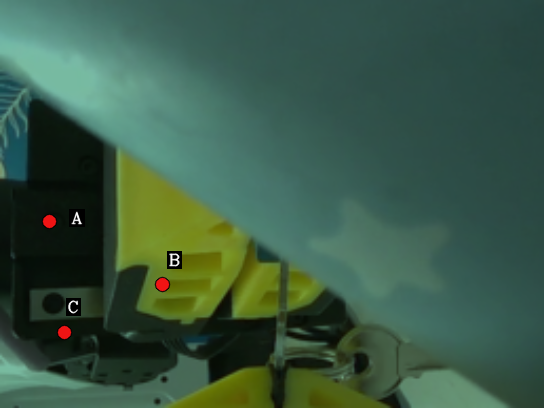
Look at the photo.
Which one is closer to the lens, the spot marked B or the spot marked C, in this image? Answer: The spot marked B
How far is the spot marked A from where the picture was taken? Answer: About 15.3 cm
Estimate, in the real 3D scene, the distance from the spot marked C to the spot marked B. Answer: About 6.3 cm
